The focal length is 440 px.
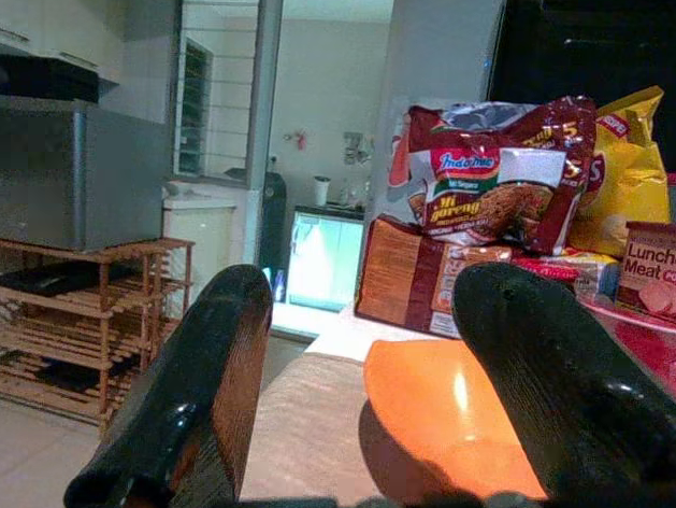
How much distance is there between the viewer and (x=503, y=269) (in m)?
0.089

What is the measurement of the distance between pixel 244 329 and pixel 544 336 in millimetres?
49

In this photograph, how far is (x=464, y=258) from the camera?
1.529 ft

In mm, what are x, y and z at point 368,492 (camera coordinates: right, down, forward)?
(16, 124, 229)

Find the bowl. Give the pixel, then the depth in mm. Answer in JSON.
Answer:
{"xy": [445, 411], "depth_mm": 276}

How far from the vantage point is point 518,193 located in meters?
0.441

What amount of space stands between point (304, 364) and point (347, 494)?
0.154 m

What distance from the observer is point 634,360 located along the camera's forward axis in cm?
6.3

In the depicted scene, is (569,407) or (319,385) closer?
(569,407)

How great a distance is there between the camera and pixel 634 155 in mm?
428

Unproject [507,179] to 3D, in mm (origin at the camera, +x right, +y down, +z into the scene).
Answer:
(173, -76, 443)

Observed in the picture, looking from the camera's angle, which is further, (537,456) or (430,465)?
(430,465)

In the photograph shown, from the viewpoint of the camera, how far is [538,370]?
7.2cm

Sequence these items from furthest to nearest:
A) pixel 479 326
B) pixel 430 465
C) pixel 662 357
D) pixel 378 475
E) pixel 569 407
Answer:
pixel 662 357, pixel 378 475, pixel 430 465, pixel 479 326, pixel 569 407

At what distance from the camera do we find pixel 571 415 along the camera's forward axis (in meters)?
0.065

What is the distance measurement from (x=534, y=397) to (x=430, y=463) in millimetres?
119

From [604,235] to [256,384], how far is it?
471 millimetres

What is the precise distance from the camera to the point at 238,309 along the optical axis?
7.5 cm
